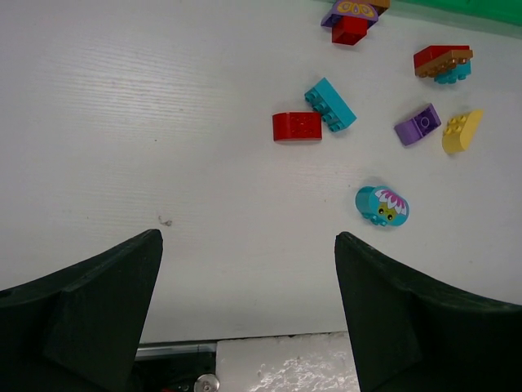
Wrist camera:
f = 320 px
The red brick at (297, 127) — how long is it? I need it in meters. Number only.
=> 0.060
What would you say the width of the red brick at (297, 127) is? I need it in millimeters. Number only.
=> 32
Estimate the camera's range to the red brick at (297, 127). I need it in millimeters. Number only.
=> 378
